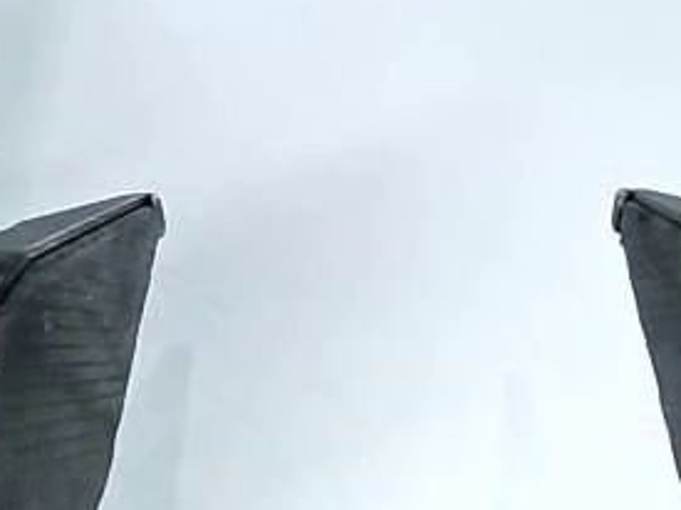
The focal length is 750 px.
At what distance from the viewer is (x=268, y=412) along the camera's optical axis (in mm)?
133

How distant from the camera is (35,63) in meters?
0.137

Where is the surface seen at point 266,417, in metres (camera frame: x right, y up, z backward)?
(-0.012, -0.027, -0.133)

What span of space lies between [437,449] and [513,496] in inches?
0.62

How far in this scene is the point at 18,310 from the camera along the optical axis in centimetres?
7.0

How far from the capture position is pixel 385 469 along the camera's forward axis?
135 millimetres

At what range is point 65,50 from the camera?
0.137 m

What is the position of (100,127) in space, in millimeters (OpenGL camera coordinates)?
(-43, 23, -136)

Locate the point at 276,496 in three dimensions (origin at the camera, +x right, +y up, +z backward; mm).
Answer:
(-10, -40, -132)

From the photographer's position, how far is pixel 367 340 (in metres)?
0.136

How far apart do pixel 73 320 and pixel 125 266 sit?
16 mm

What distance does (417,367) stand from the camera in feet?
0.446

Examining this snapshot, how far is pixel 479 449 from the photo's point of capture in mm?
136

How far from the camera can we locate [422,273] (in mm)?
138
